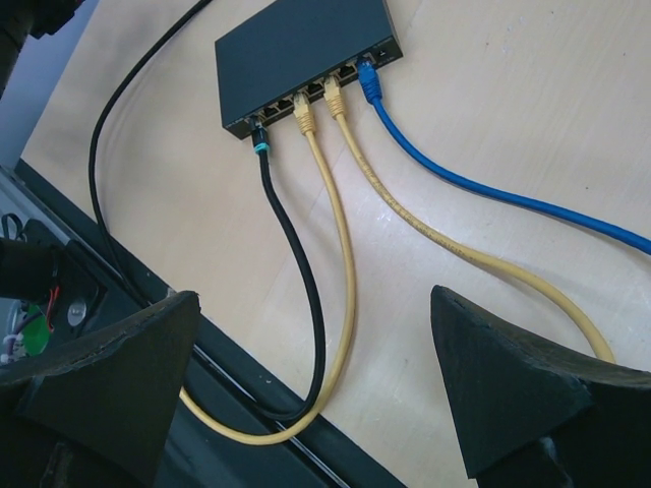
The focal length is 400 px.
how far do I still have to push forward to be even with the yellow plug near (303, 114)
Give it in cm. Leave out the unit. 20.0
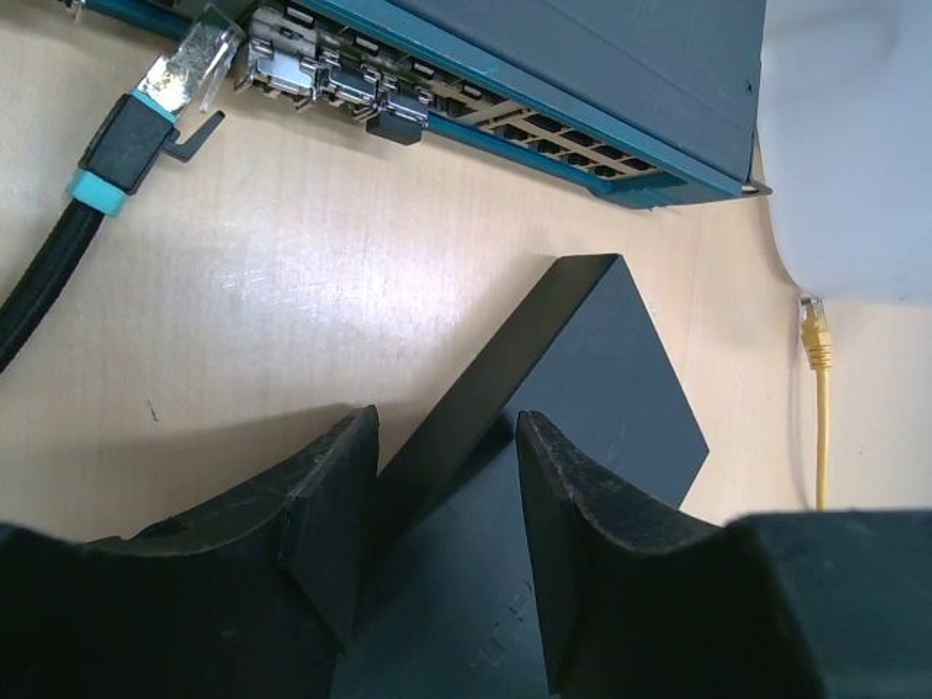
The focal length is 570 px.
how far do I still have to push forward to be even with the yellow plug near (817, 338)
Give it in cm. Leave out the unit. 12.6
